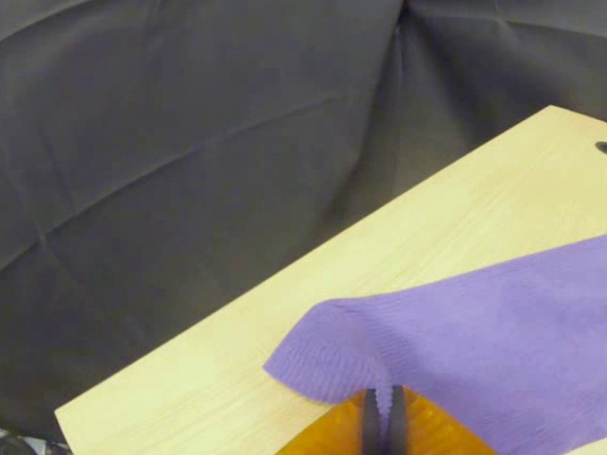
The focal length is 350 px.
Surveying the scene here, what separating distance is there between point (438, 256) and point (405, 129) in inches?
28.68

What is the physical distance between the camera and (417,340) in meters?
0.164

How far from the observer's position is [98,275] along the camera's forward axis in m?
0.517

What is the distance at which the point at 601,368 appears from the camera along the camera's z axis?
0.114 metres

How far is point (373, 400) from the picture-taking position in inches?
4.69

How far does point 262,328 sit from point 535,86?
70.5 cm

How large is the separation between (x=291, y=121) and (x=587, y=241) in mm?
566

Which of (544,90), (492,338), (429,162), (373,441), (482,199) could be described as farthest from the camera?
(429,162)

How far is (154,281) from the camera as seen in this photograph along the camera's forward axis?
1.939 ft

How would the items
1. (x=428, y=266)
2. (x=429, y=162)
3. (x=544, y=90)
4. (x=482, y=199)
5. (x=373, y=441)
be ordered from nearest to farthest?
(x=373, y=441) < (x=428, y=266) < (x=482, y=199) < (x=544, y=90) < (x=429, y=162)

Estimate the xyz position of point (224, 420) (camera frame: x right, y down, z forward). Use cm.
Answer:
(-4.9, 11.5, 15.2)

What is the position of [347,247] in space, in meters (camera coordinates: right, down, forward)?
(0.033, 0.017, 0.253)

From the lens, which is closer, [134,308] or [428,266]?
[428,266]

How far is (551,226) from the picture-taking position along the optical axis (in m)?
0.227

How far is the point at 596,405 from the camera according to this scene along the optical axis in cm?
9.9

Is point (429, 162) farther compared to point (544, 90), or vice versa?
point (429, 162)

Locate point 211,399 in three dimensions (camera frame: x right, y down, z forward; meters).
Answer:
(-0.058, 0.107, 0.165)

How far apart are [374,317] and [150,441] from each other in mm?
161

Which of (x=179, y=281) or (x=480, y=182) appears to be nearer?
(x=480, y=182)

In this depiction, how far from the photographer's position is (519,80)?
0.541 meters

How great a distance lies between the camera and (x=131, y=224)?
53.2cm

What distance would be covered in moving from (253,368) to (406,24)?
2.971ft

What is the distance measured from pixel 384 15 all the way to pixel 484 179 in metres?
0.616
